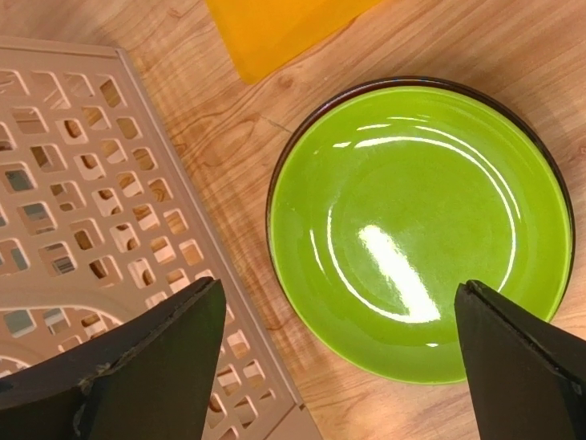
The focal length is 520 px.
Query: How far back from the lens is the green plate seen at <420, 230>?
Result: 0.264 meters
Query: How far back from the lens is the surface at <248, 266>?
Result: 0.329 meters
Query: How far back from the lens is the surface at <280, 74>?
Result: 0.292 meters
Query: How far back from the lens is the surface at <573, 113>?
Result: 0.228 meters
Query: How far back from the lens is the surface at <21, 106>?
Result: 0.262 meters
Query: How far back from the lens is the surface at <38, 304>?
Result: 0.226 meters
